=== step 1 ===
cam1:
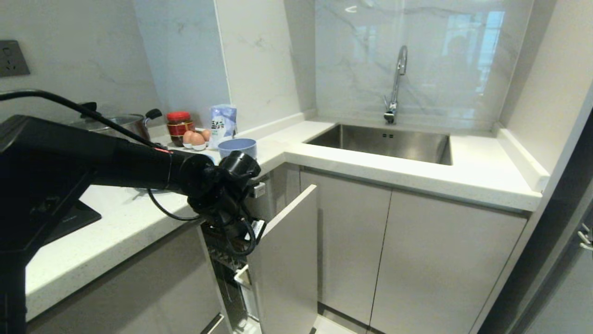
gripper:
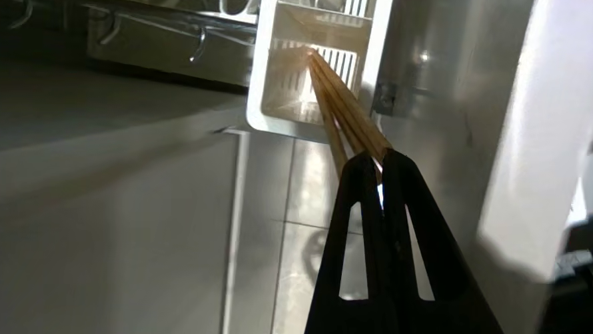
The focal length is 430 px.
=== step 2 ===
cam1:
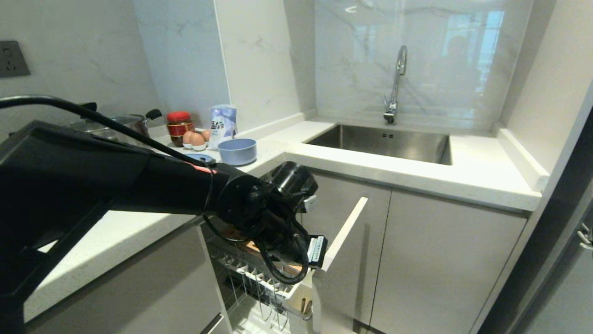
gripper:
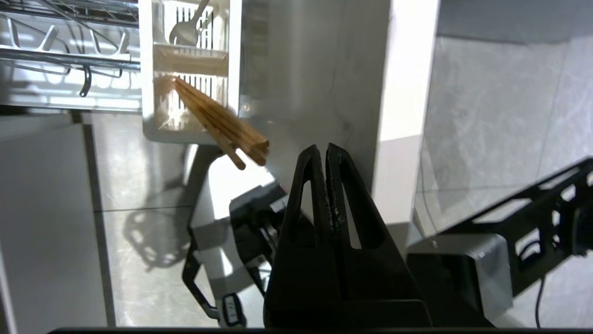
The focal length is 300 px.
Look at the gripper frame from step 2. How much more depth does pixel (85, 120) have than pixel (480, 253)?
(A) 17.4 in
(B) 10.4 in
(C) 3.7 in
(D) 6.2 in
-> (A) 17.4 in
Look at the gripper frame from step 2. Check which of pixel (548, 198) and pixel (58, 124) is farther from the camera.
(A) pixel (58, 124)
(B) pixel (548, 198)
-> (A) pixel (58, 124)
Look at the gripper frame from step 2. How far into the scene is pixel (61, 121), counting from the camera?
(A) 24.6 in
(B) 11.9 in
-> (A) 24.6 in
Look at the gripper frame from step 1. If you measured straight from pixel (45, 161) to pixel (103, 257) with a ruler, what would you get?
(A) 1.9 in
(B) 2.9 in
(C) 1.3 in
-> (B) 2.9 in
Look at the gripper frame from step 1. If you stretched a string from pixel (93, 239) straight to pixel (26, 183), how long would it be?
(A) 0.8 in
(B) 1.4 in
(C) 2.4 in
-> (C) 2.4 in
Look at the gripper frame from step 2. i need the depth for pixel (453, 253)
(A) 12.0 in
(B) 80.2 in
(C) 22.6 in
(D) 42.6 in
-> (A) 12.0 in
